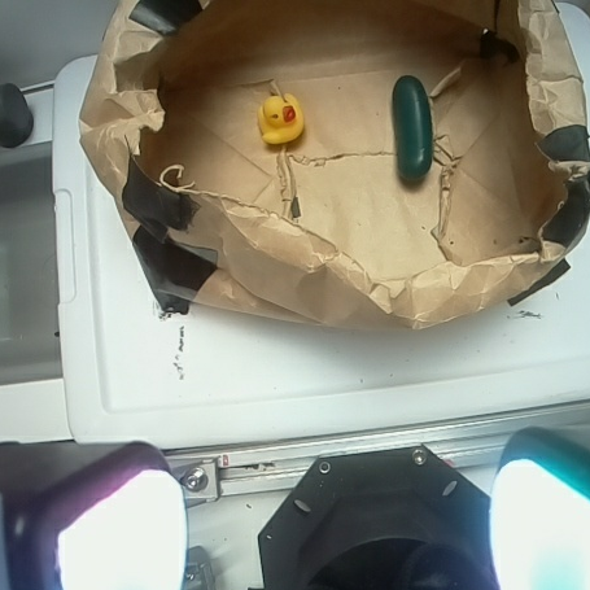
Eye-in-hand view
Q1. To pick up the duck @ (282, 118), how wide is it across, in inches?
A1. Approx. 1.3 in.

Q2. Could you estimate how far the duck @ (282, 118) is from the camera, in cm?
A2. Approx. 28.9 cm.

